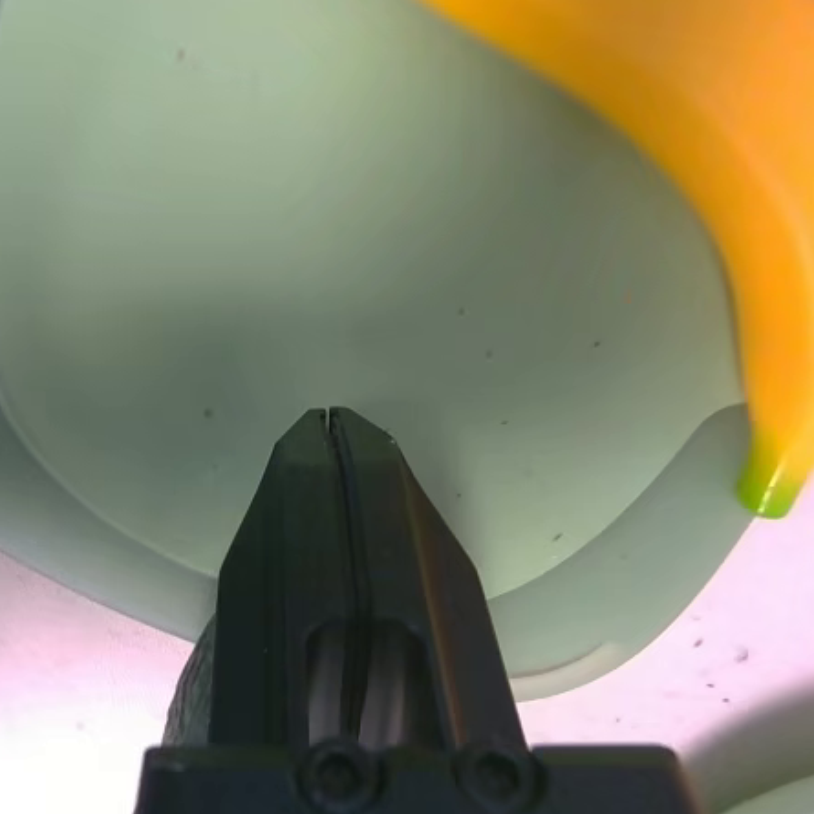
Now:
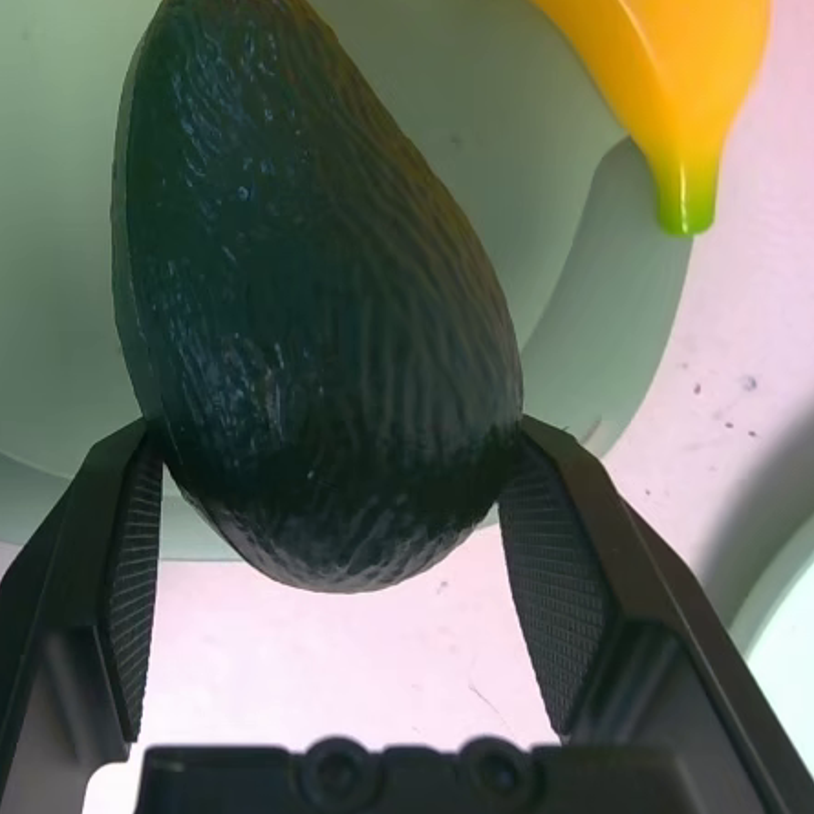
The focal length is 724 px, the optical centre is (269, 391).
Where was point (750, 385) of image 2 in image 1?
[742, 656]
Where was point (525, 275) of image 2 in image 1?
[598, 489]
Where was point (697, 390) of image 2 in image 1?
[697, 644]
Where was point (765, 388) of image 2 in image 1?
[753, 663]
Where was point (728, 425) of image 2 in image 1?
[709, 685]
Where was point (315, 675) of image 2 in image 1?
hidden
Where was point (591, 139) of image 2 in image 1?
[708, 394]
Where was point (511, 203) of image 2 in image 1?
[614, 421]
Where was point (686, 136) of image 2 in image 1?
[799, 434]
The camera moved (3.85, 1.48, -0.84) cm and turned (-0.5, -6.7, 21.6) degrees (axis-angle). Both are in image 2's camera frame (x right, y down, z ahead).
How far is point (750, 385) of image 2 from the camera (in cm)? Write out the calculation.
Match in image 1: (742, 656)
Lens distortion: small
Without the rotation = (742, 656) rotated by (0.5, 6.7, -21.6) degrees = (943, 447)
Parallax in x = 943 - 750 = 193 px
Pixels from centre = 943 - 269 = 674 px
Depth = (focal length · move right - pixels from centre · move ahead) / parallax = (724 · 3.85 - 674 · (-0.84)) / 193 = (2787.4 - (-566.16)) / 193 = 3353.56 / 193 = 17.4 cm
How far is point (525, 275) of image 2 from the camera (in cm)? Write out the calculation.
Match in image 1: (598, 489)
Lens distortion: small
Without the rotation = (598, 489) rotated by (0.5, 6.7, -21.6) degrees = (717, 336)
Parallax in x = 717 - 525 = 192 px
Pixels from centre = 717 - 269 = 448 px
Depth = (focal length · move right - pixels from centre · move ahead) / parallax = (724 · 3.85 - 448 · (-0.84)) / 192 = (2787.4 - (-376.32)) / 192 = 3163.72 / 192 = 16.5 cm
